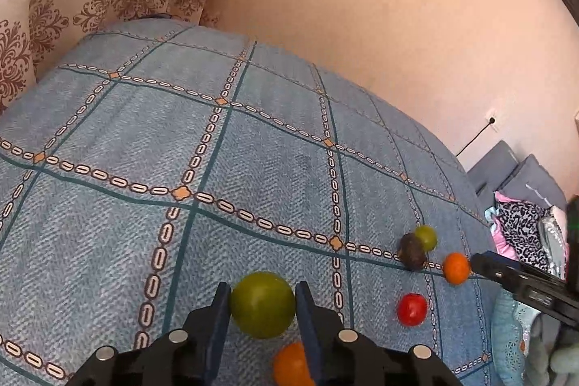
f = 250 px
Input: will need to grip the green fruit located at (262, 300), how wide is it
Round it.
Output: 0.03 m
Input: Tell me the distance from the camera to the green fruit located at (262, 300). Round it.
Output: 0.11 m
